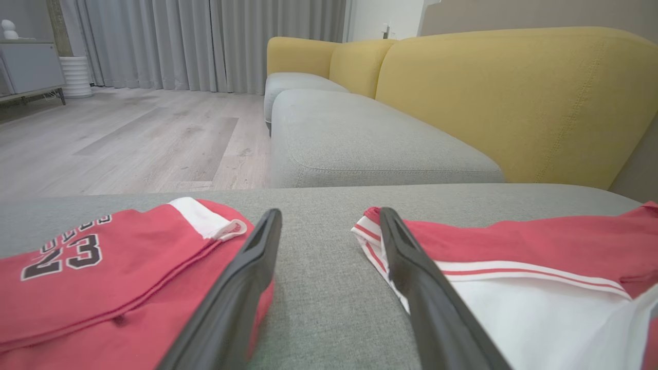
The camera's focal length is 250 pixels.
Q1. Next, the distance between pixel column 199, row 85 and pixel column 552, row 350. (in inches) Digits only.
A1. 145.9

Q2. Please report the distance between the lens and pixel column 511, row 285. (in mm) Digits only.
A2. 165

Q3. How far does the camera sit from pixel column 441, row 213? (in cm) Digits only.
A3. 28.8

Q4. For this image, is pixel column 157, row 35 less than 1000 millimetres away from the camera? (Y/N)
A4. N

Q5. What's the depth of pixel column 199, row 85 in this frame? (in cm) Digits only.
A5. 306.4

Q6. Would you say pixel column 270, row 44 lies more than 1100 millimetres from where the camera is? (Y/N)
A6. Y

